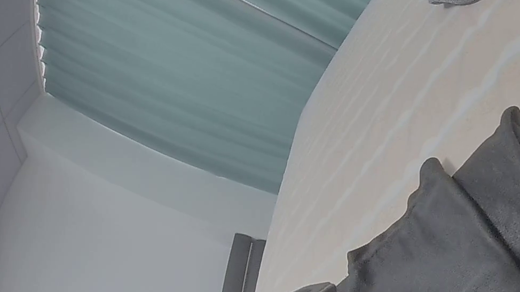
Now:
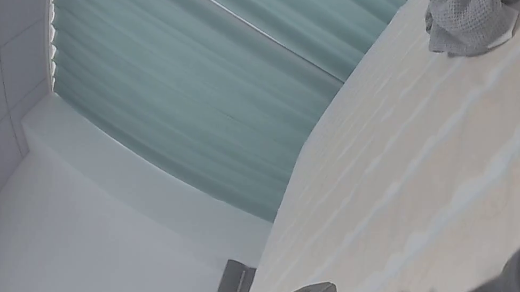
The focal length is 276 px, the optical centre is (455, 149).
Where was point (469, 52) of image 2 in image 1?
[463, 1]
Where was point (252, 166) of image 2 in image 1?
[252, 140]
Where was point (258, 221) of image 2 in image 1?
[263, 194]
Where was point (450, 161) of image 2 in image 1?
[453, 83]
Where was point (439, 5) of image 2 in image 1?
out of view
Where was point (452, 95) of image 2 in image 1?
[451, 36]
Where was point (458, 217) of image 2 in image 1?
[462, 119]
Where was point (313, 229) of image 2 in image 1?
[329, 173]
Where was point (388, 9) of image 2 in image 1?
out of view
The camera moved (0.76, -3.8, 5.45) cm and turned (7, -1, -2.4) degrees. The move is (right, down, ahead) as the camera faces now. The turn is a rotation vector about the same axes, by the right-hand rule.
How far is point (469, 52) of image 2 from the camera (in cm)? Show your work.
Same point in image 1: (463, 1)
Lens distortion: too large to triangulate
Estimated depth ≈ 25.2 cm
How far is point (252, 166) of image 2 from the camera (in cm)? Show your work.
Same point in image 1: (252, 140)
Lens distortion: too large to triangulate
Estimated depth ≈ 178.6 cm
